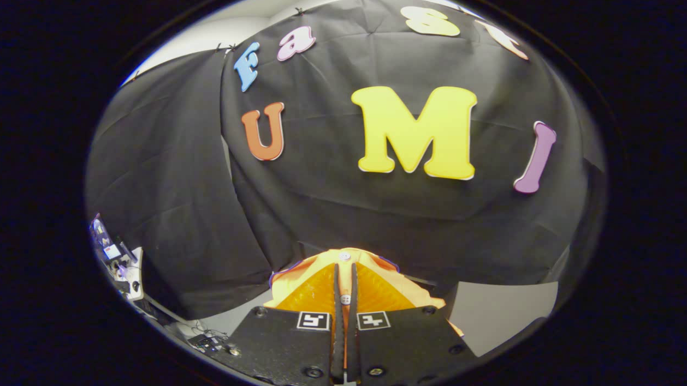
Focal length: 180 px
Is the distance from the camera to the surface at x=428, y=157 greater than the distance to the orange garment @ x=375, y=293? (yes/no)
Yes
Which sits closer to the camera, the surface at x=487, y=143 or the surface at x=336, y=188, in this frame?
The surface at x=487, y=143
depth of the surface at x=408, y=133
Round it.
0.45 m
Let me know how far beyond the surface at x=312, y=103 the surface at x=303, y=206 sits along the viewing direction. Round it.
0.27 m
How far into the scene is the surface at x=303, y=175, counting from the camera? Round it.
0.72 m
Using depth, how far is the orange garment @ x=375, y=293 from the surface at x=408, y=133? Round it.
0.48 m
